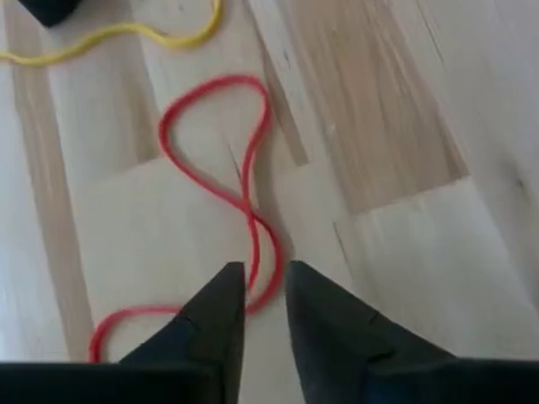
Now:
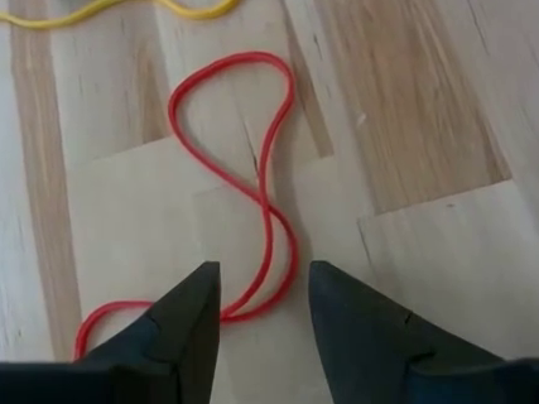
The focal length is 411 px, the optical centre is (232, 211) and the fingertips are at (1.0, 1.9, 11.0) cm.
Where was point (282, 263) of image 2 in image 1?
[268, 264]
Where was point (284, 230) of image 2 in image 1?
[268, 235]
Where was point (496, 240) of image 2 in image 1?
[458, 232]
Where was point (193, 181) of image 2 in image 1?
[184, 195]
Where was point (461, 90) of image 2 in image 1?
[420, 96]
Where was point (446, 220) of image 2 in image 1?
[412, 217]
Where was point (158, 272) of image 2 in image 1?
[160, 279]
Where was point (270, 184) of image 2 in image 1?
[253, 194]
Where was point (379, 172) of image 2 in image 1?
[350, 176]
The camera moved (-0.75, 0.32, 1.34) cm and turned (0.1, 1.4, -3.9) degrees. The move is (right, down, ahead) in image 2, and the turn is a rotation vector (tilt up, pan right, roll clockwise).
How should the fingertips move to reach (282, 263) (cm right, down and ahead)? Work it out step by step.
In image 1: (268, 264)
Lens distortion: small
Corrected for the turn = (268, 264) rotated by (-0.1, -1.4, 3.9) degrees = (254, 267)
Shift in x = 254 - 282 = -28 px
Pixels from centre = 254 - 232 = 22 px
Depth = (focal length × move right - pixels from centre × move ahead) / shift = (411 × (-0.75) - 22 × 1.34) / (-28) = (-308.25 - 29.48) / (-28) = -337.73 / (-28) = 12.1 cm
Right of the camera = (x - centre x) × depth / focal length = (282 - 232) × 12.1 / 411 = 1.5 cm
Down from the camera = (y - centre y) × depth / focal length = (263 - 211) × 12.1 / 411 = 1.5 cm
Offset = (right, down, depth) - fingertips = (1.5, 1.5, 12.1) - (1.0, 1.9, 11.0) = (0.5, -0.4, 1.1) cm
Would the fingertips close on that exact spot? maybe
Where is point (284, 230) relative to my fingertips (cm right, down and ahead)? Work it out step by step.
In image 1: (268, 235)
Lens distortion: small
Corrected for the turn = (268, 235) rotated by (-0.1, -1.4, 3.9) degrees = (256, 238)
Shift in x = 256 - 284 = -28 px
Pixels from centre = 256 - 232 = 24 px
Depth = (focal length × move right - pixels from centre × move ahead) / shift = (411 × (-0.75) - 24 × 1.34) / (-28) = (-308.25 - 32.16) / (-28) = -340.41 / (-28) = 12.2 cm
Right of the camera = (x - centre x) × depth / focal length = (284 - 232) × 12.2 / 411 = 1.5 cm
Down from the camera = (y - centre y) × depth / focal length = (230 - 211) × 12.2 / 411 = 0.6 cm
Offset = (right, down, depth) - fingertips = (1.5, 0.6, 12.2) - (1.0, 1.9, 11.0) = (0.5, -1.3, 1.2) cm
Would the fingertips close on that exact spot? no
